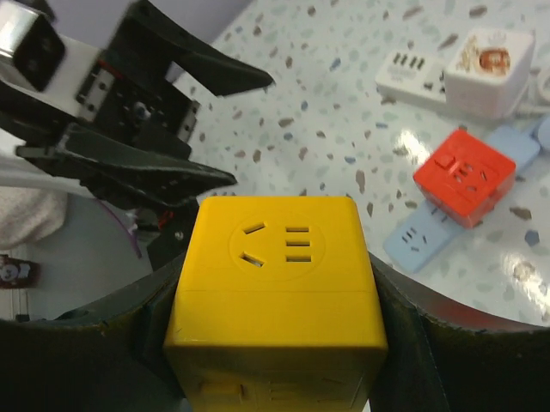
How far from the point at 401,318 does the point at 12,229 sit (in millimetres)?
891

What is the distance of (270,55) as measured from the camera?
563 mm

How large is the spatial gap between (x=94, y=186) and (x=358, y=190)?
35.4 cm

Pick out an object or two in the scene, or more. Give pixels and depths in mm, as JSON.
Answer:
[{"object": "yellow cube plug", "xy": [279, 284], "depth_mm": 96}, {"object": "white power strip", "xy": [408, 72], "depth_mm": 394}]

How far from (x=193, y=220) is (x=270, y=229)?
45.7 centimetres

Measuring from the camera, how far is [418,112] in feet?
1.335

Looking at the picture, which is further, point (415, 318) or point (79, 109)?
point (79, 109)

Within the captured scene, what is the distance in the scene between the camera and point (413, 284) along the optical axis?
0.097 metres

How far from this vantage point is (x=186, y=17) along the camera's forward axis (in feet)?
2.109

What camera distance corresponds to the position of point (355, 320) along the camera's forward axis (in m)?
0.089

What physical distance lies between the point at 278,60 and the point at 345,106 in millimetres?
164

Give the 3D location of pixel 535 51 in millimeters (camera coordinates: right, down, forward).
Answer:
(271, -170, 356)

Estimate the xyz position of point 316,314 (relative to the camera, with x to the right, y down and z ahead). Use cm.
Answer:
(0.9, 2.8, 9.0)

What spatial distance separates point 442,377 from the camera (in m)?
0.063

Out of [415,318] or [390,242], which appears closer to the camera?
[415,318]

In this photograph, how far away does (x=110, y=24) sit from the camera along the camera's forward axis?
1.982 ft

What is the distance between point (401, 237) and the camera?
355 mm

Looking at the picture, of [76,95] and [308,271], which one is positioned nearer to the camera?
[308,271]
